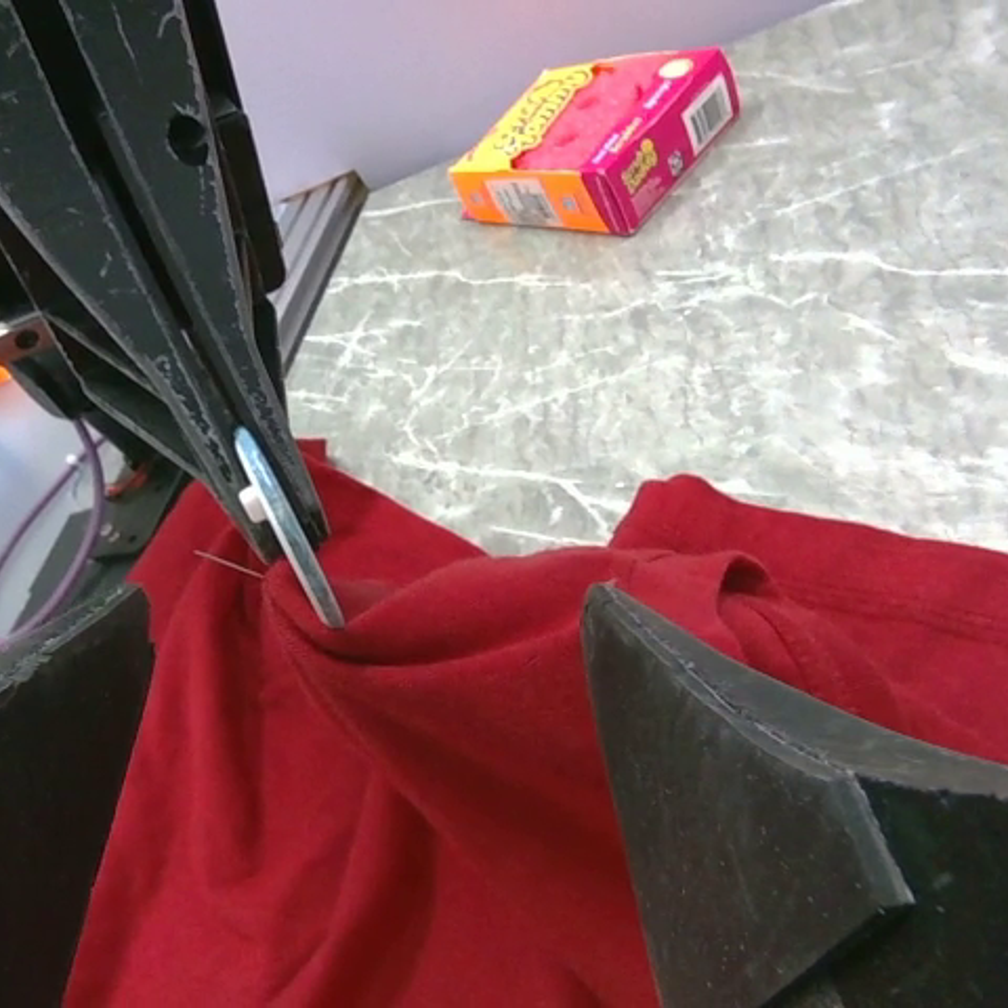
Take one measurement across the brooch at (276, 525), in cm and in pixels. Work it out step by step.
Real span ≈ 3.9 cm
Edge pixels: (235, 442), (325, 623)
Span in pixels = sqrt((325 - 235)^2 + (623 - 442)^2) = 202 px
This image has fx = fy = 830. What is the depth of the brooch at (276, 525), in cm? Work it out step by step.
Distance = focal length * real span / span in pixels = 830 * 3.9 / 202 = 16.0 cm
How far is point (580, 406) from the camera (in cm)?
38.3
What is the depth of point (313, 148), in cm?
69.3
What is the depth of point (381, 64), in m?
0.62
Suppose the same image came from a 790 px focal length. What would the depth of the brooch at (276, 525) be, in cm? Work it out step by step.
Distance = focal length * real span / span in pixels = 790 * 3.9 / 202 = 15.3 cm
